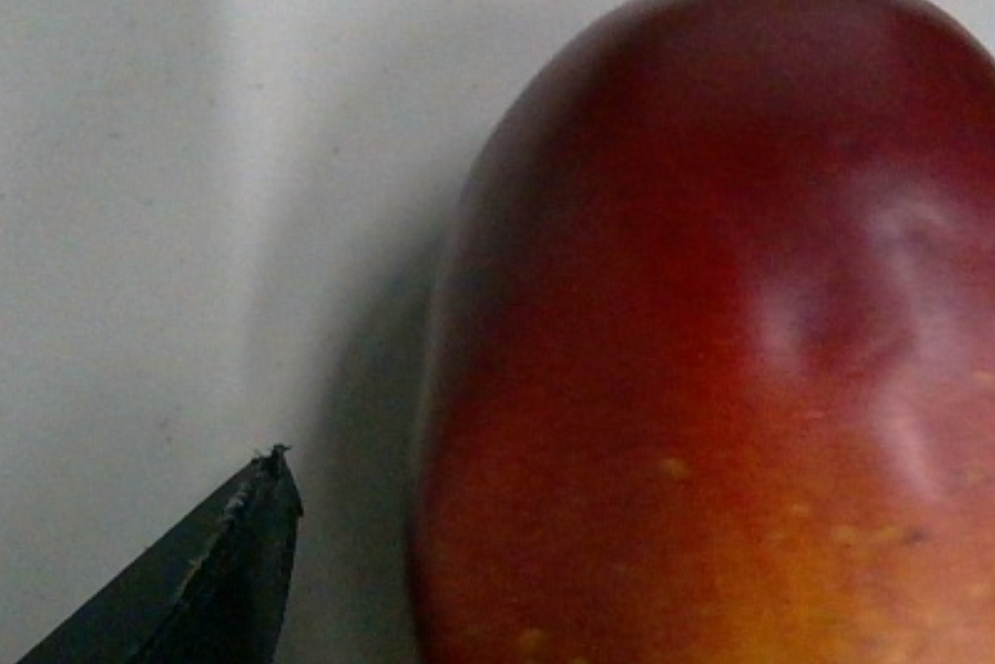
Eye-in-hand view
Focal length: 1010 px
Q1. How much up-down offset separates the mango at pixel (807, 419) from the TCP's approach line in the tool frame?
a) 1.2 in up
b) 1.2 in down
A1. a) 1.2 in up

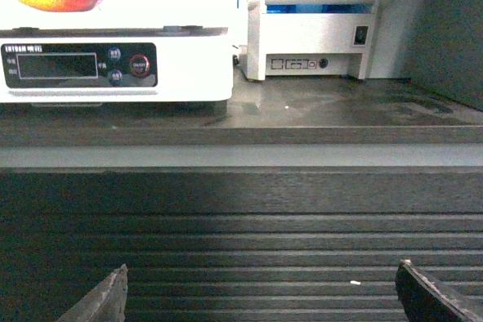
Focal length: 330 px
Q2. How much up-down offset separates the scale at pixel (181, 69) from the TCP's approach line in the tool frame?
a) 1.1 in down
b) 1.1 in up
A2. b) 1.1 in up

